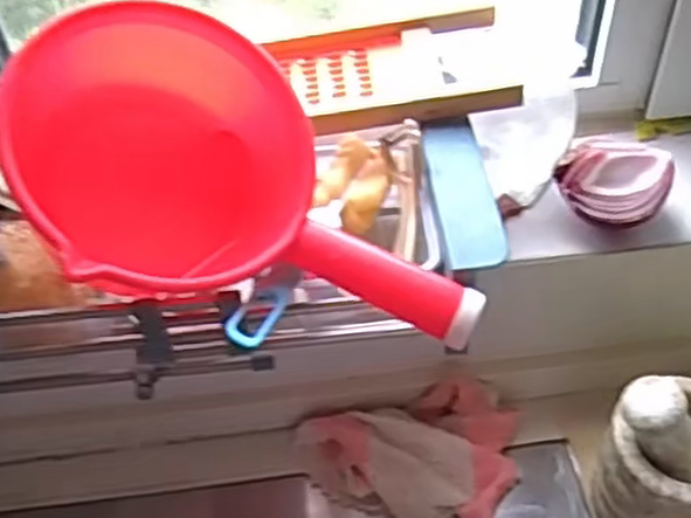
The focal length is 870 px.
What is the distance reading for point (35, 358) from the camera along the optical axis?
58.6 centimetres

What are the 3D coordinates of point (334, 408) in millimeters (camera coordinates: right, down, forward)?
(-9, 127, 736)

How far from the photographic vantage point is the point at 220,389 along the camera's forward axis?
0.757 m

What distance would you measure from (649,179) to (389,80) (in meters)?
0.204

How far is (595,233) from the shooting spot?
661 millimetres

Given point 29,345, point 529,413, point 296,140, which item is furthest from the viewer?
point 529,413

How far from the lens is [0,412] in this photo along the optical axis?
0.726 meters

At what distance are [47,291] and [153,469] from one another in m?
0.300

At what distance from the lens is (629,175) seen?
2.099ft

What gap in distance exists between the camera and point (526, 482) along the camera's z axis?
73.2 centimetres

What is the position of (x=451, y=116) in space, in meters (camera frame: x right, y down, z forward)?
(0.074, -0.100, 0.603)

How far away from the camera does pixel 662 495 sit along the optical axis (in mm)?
580

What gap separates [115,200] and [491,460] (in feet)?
1.183

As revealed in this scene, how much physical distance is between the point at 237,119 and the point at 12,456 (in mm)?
365

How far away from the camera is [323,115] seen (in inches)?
24.55

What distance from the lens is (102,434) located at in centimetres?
76.3

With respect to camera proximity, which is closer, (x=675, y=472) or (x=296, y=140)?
(x=296, y=140)

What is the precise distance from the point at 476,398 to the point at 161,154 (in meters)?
0.327

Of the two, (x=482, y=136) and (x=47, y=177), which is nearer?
(x=47, y=177)

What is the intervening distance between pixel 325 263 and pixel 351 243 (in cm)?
1.9

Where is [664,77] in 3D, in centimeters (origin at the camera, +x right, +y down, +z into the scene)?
(26.4, -15.0, 70.2)

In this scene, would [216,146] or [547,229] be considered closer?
[216,146]

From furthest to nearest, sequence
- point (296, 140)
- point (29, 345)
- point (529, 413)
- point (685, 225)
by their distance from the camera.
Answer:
point (529, 413) → point (685, 225) → point (29, 345) → point (296, 140)
